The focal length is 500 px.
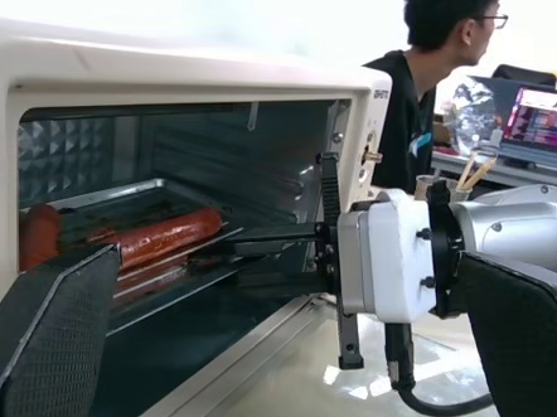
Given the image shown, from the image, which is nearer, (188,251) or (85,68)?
(85,68)

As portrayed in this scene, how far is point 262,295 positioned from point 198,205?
6.70 inches

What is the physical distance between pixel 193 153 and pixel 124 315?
9.67 inches

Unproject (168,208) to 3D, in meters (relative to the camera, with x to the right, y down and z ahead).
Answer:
(-0.099, 0.000, 0.437)

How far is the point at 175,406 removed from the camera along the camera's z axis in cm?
26.0

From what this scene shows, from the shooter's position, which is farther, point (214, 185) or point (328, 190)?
point (214, 185)

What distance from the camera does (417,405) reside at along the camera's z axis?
10.94 inches

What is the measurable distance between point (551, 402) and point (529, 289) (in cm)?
1.7

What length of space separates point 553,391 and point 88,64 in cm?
12.7

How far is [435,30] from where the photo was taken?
3.435ft

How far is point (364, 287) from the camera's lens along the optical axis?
0.228m

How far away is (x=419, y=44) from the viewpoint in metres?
1.079

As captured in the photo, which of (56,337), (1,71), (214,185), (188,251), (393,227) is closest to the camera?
(56,337)

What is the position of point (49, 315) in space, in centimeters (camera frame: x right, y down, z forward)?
(-3.2, 1.5, 6.7)

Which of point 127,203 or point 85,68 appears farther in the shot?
point 127,203

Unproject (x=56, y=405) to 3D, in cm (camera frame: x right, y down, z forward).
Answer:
(-3.2, 2.8, 6.7)

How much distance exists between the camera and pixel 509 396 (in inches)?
3.23

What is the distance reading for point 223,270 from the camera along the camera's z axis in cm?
31.3

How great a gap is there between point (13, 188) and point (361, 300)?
0.513 feet

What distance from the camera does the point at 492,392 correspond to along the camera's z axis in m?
0.089

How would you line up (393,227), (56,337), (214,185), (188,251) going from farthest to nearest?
(214,185) → (188,251) → (393,227) → (56,337)

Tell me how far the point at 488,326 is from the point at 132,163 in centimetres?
43.8

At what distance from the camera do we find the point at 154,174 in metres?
0.498
